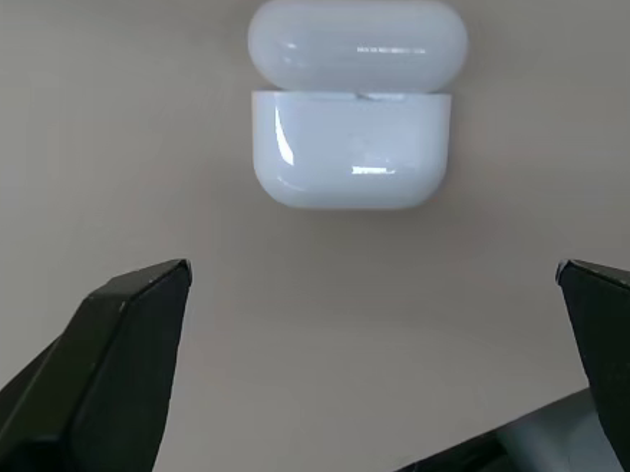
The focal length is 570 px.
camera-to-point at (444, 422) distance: 16.6 centimeters
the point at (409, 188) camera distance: 13.2 centimeters
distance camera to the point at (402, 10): 12.3 centimeters
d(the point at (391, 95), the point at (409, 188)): 2.2 centimeters
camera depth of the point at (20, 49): 14.3 centimeters
